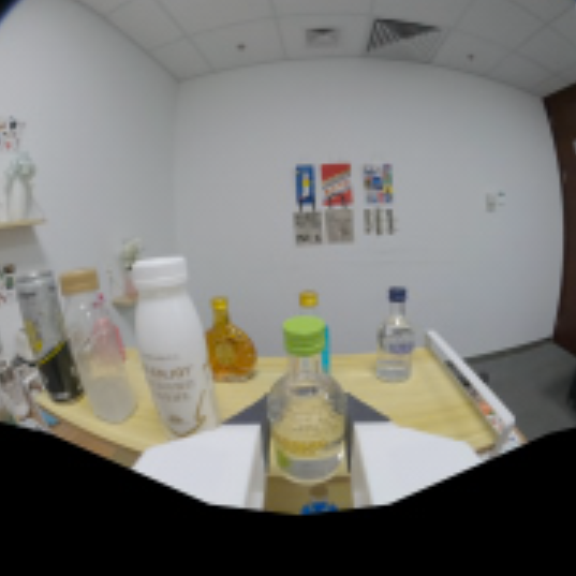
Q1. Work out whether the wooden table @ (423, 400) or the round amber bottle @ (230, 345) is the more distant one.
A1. the round amber bottle

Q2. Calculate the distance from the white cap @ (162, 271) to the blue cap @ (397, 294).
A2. roughly 208 mm

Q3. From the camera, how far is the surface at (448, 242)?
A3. roughly 1817 mm

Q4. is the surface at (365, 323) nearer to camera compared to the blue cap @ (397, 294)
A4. no

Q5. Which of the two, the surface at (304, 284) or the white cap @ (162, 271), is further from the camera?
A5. the surface at (304, 284)

